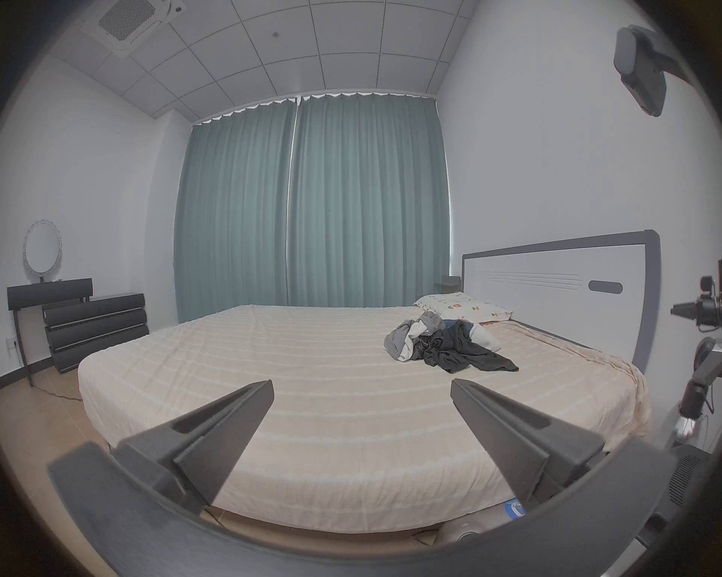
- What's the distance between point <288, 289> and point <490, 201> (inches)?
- 77.1 in
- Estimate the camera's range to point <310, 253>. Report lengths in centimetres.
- 193.4 cm
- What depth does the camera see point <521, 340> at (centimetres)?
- 72.6 cm
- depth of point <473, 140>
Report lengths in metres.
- 1.237 m
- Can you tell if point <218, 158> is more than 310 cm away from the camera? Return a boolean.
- False
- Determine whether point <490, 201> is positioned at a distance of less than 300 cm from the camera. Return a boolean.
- True
